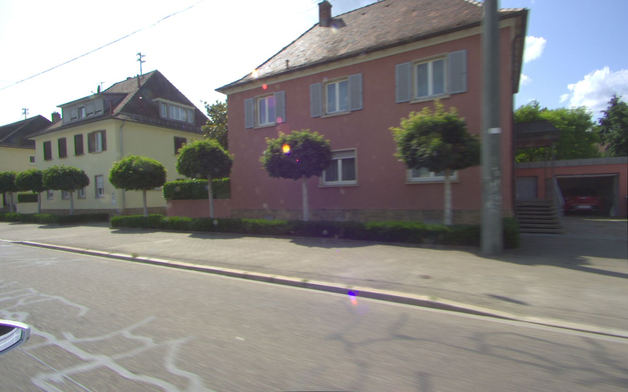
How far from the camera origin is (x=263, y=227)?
445 inches

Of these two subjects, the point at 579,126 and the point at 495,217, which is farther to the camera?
the point at 579,126

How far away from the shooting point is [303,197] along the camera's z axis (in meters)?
11.8

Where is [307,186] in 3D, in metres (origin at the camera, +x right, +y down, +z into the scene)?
(-0.30, -0.65, 14.38)

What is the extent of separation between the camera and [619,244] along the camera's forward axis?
878cm

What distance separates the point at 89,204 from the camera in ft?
78.8

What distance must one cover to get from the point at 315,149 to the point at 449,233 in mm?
5020

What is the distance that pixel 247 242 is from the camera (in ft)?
33.0

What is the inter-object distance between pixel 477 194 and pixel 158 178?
14.4 meters

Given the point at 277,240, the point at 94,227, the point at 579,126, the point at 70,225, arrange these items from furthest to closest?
the point at 579,126, the point at 70,225, the point at 94,227, the point at 277,240

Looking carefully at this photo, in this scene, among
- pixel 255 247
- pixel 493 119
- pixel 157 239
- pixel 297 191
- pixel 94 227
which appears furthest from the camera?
pixel 94 227

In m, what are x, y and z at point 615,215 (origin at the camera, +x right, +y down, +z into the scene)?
(14.96, 0.64, 15.96)

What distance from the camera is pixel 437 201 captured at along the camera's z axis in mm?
11601

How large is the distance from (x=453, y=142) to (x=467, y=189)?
2.77 metres

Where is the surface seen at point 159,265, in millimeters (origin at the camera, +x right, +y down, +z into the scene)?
(-3729, 1460, 7733)

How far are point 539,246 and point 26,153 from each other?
44689mm

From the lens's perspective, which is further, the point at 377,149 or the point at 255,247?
the point at 377,149

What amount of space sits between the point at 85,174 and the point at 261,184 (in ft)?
43.4

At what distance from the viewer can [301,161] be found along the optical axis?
1072 centimetres

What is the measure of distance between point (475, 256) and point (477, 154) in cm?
265

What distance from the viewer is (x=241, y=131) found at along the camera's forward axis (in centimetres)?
1631

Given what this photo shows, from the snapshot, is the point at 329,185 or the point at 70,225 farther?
the point at 70,225

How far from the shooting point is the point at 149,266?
7.49 m
